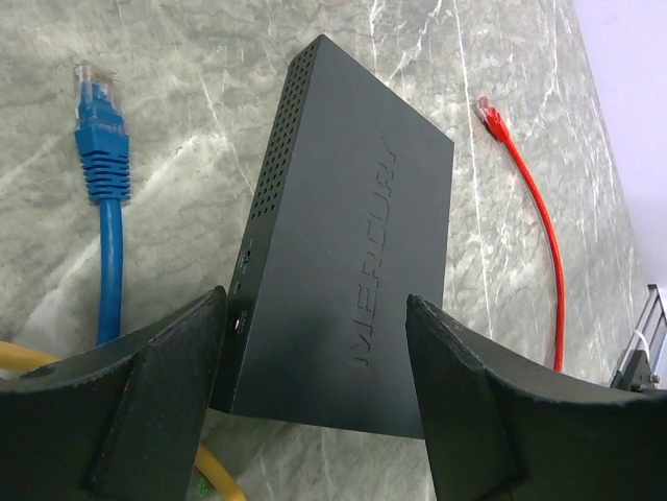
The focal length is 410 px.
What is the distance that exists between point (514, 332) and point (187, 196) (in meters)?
0.259

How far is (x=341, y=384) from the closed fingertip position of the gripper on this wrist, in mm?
32

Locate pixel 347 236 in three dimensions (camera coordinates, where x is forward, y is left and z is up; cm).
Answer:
(16.6, -0.6, 0.7)

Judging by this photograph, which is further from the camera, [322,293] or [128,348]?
[322,293]

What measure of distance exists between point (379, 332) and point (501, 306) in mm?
167

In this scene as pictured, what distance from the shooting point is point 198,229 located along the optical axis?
15.4 centimetres

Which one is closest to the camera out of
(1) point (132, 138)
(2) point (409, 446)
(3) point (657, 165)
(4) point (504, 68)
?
(1) point (132, 138)

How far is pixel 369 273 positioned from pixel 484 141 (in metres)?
0.207

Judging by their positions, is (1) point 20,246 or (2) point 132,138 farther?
(2) point 132,138

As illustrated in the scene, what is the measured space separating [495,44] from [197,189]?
334mm

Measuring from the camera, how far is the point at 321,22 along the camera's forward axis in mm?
216

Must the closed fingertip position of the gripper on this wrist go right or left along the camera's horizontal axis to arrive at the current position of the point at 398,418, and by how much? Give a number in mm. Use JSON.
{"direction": "right", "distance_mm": 33}

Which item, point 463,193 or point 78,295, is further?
point 463,193

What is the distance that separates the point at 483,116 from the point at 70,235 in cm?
30.4

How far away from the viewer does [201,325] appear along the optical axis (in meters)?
0.121

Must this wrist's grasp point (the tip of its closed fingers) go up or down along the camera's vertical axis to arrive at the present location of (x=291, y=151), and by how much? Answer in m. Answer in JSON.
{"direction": "up", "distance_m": 0.057}

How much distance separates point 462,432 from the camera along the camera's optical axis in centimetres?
8.7

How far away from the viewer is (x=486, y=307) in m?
0.284

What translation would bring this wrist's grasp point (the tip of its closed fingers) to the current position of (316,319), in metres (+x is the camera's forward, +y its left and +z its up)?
(0.000, 0.000, -0.007)

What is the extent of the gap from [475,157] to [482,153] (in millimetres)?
11

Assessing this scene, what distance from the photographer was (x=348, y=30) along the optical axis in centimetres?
23.0

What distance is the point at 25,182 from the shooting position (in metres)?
0.120

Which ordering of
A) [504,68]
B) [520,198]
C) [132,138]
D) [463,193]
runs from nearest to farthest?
1. [132,138]
2. [463,193]
3. [520,198]
4. [504,68]

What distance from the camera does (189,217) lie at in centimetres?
15.2

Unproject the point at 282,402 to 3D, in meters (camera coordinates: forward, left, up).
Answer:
(0.134, 0.016, -0.049)

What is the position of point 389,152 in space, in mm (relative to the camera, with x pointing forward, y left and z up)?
(193, -27, 47)

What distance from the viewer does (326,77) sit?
17.6 cm
